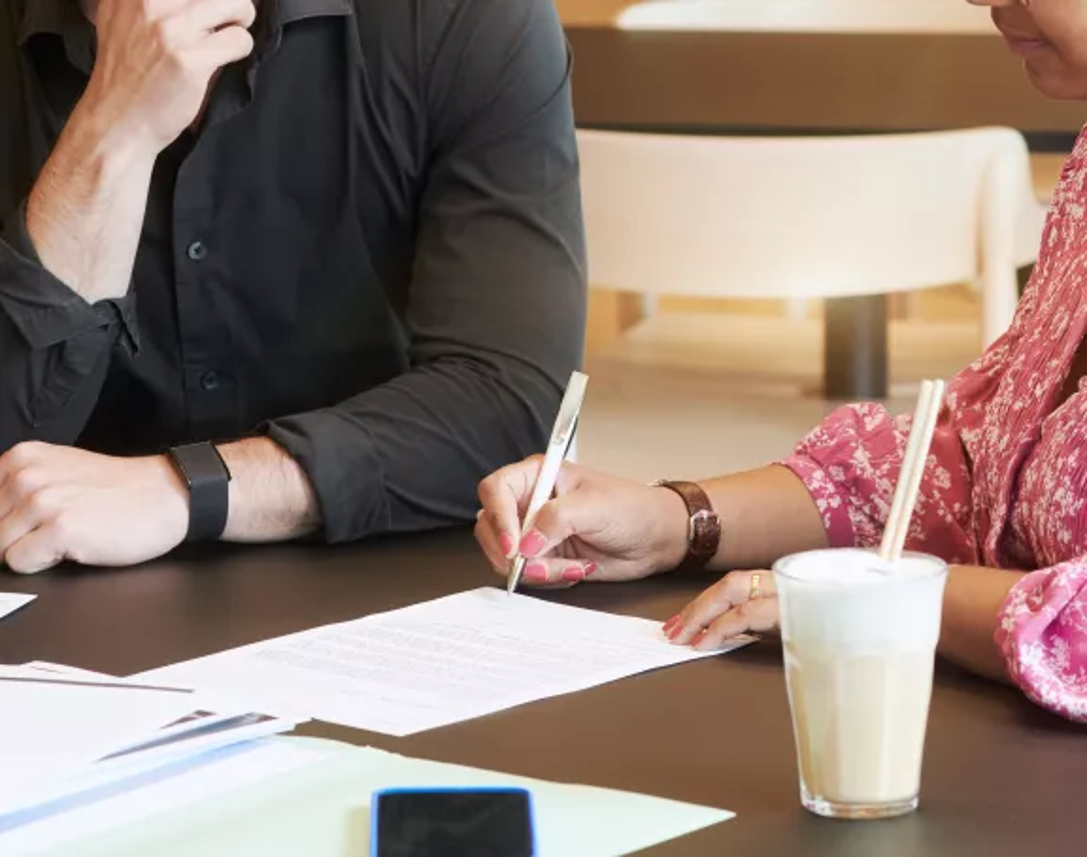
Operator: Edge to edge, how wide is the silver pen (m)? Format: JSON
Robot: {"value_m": 0.01}
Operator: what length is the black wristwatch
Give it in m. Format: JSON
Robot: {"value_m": 0.06}
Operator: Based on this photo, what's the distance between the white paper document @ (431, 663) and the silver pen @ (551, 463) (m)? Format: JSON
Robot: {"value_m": 0.22}
